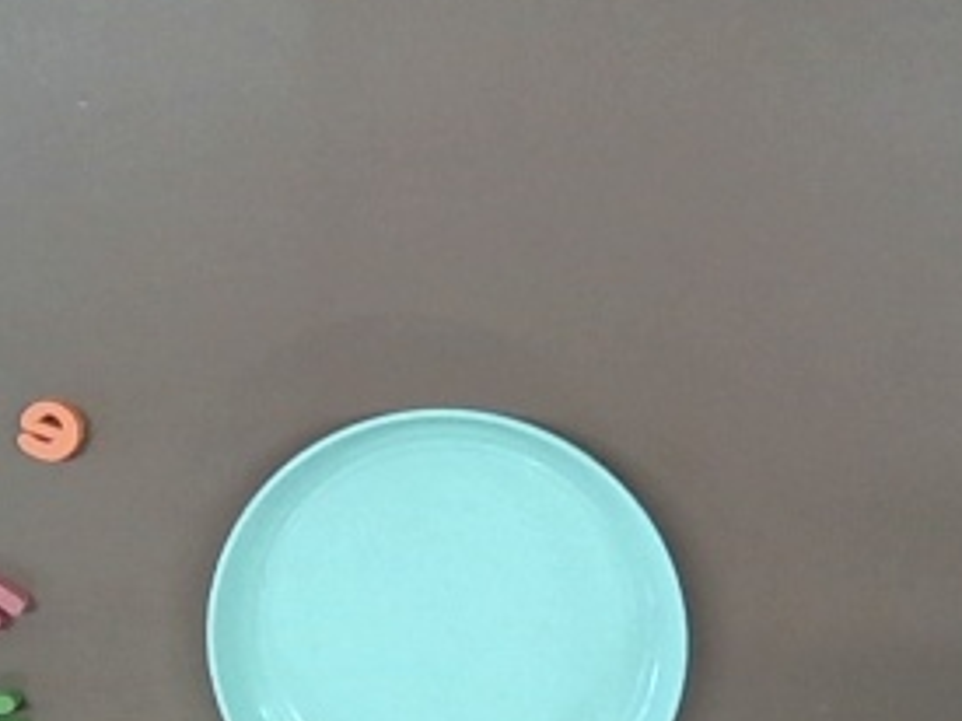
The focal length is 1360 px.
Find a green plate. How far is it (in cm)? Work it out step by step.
Position in the image: (449, 642)
Opposite edges: (208, 640), (690, 640)
Apparent span = 690 - 208 = 482 px
True span ≈ 19.9 cm
Depth = focal length · true span / apparent span = 1360 · 19.9 / 482 = 56.1 cm
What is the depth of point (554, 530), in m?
0.565
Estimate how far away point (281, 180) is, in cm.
55.1
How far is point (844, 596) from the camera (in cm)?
57.0
